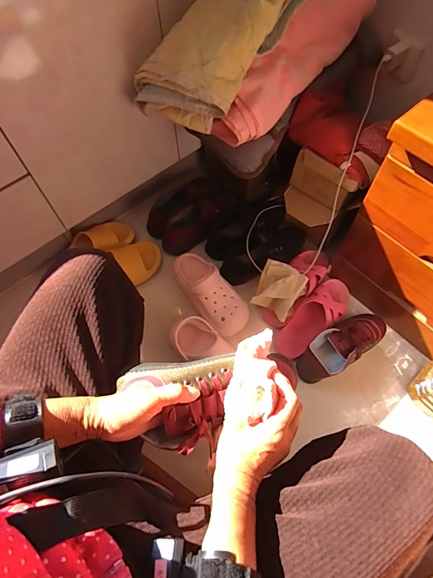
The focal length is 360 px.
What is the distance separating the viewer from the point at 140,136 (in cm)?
92.0

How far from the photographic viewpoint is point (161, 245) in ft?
3.439

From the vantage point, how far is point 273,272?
0.886 meters

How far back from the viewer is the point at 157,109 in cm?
73.6

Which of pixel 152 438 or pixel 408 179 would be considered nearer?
pixel 152 438

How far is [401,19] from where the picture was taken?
0.841 meters

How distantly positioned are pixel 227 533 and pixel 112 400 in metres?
0.173

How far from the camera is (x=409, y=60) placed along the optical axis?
853mm

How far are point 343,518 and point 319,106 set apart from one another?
0.814 metres

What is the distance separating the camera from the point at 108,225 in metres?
1.030

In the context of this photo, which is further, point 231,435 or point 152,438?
point 152,438

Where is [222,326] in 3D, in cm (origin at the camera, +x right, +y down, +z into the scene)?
(1.5, 9.0, 85.6)

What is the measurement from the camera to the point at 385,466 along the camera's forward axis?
0.371 meters

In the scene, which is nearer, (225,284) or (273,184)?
(225,284)

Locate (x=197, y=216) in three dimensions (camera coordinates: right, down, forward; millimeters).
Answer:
(-53, -201, 1001)

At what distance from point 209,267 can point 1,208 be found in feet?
1.588

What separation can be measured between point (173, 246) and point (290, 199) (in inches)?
14.16

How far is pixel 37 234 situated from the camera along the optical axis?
0.880m

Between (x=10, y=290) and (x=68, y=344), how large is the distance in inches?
25.25

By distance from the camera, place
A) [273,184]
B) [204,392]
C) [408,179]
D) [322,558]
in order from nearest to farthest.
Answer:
[322,558] < [204,392] < [408,179] < [273,184]

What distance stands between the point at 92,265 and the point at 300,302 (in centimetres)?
56.1

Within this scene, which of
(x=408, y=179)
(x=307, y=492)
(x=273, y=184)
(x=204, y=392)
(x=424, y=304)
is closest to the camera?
(x=307, y=492)

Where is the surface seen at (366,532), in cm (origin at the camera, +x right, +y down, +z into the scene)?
(14.3, 23.1, 34.1)
